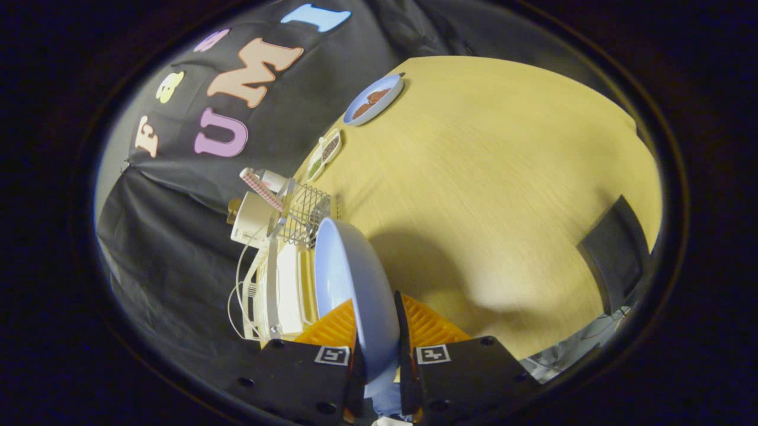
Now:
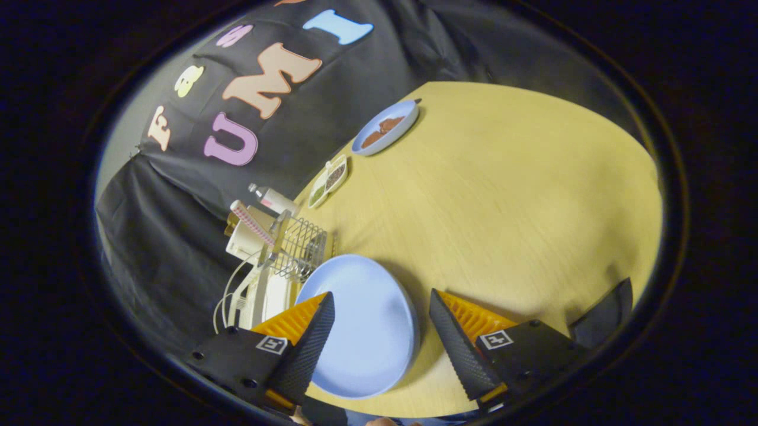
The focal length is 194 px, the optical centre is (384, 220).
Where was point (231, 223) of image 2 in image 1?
[232, 211]
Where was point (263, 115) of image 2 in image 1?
[250, 104]
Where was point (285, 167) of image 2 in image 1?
[277, 151]
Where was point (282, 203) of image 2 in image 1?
[280, 182]
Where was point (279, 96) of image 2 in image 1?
[264, 85]
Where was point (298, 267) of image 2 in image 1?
[306, 231]
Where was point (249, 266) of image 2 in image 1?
[254, 249]
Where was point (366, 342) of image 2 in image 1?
hidden
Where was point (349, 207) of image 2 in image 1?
[349, 172]
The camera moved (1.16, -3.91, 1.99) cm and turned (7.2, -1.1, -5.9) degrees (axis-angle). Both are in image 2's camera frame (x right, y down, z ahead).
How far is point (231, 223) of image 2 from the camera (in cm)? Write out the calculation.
Match in image 1: (232, 211)
Lens distortion: too large to triangulate
Estimated depth ≈ 54.8 cm
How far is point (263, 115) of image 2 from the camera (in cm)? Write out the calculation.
Match in image 1: (250, 104)
Lens distortion: too large to triangulate
Estimated depth ≈ 58.5 cm
